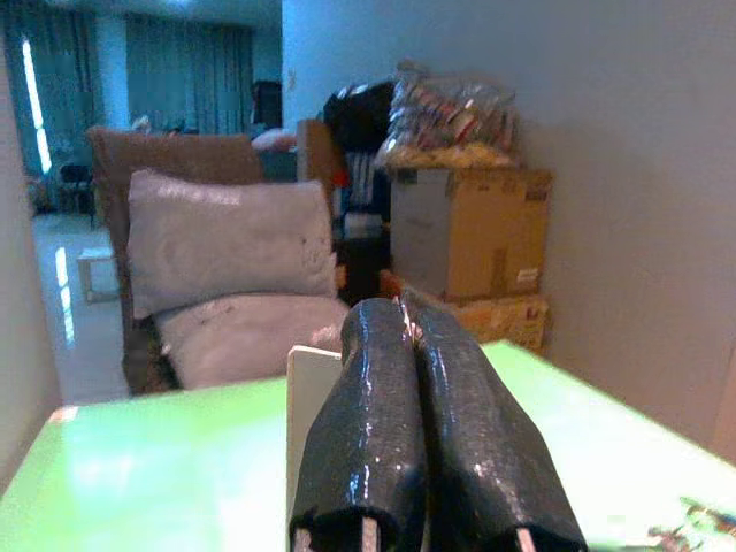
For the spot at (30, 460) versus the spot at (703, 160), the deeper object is the spot at (703, 160).
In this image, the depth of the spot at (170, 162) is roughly 94.6 cm.
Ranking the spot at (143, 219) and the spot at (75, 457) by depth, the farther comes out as the spot at (143, 219).
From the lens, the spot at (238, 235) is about 90.9 cm away.
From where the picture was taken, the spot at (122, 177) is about 88.1 cm away.
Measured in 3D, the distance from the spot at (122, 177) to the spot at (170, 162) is 10.1 cm.
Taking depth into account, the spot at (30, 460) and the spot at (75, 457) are 4.0 cm apart.
